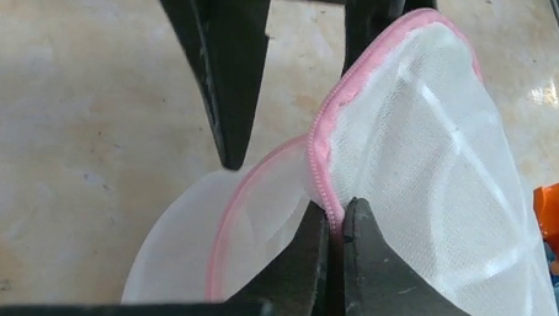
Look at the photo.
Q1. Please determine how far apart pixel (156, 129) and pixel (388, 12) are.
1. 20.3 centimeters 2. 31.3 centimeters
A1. 1

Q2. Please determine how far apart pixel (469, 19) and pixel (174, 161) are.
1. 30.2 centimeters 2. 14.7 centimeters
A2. 1

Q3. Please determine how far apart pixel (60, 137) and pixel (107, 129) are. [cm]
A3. 2.5 centimeters

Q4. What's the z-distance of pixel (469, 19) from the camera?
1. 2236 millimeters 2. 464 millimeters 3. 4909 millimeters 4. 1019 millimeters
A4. 2

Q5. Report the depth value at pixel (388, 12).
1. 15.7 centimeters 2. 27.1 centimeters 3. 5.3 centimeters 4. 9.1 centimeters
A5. 1

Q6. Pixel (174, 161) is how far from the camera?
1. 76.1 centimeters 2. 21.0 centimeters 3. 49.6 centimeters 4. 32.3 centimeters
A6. 4

